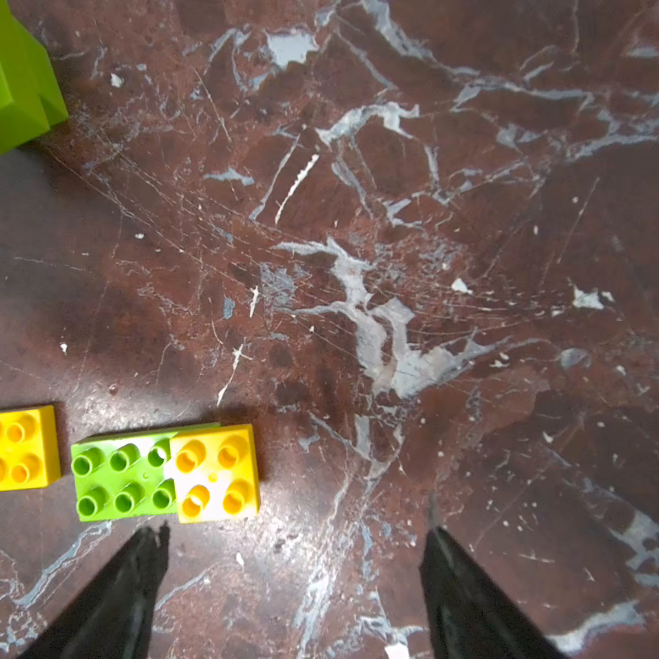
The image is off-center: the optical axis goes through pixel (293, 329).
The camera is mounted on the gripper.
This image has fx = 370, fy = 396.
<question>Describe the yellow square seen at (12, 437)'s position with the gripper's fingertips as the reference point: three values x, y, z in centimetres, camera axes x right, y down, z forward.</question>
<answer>(-11.8, -0.8, 6.2)</answer>
